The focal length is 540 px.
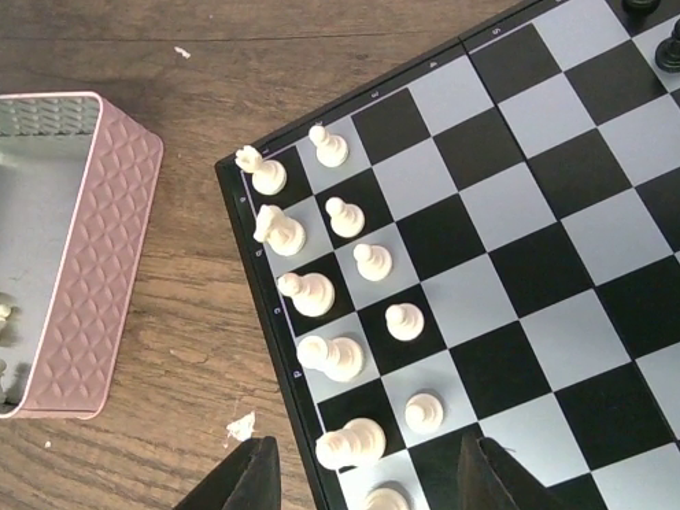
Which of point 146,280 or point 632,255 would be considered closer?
point 632,255

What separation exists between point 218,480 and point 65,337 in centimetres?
22.5

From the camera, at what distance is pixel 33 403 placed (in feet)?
0.840

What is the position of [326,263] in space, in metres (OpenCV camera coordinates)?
(-0.006, 0.004, 0.253)

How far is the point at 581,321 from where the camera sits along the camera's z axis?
20.8 centimetres

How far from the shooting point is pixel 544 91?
241 millimetres

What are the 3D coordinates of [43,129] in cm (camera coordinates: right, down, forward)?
(-18.7, -7.9, 34.5)

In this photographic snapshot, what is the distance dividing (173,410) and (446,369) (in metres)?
0.147

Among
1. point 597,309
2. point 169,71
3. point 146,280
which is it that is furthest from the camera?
point 169,71

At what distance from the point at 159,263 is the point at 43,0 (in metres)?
0.248

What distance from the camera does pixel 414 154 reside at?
25.4cm

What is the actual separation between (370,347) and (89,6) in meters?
0.328

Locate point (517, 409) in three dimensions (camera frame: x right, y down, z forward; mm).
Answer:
(71, 61, 207)

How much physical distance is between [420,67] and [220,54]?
0.446 feet

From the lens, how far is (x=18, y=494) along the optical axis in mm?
296

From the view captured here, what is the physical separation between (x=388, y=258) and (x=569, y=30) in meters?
0.134

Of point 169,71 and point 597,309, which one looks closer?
point 597,309

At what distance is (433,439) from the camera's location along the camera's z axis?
0.215m

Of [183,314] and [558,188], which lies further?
[183,314]

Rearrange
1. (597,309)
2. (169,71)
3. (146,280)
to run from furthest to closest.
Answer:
(169,71), (146,280), (597,309)

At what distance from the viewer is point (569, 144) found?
0.230 meters

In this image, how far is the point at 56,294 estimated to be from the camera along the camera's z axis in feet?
0.855

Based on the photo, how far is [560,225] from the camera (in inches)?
8.73
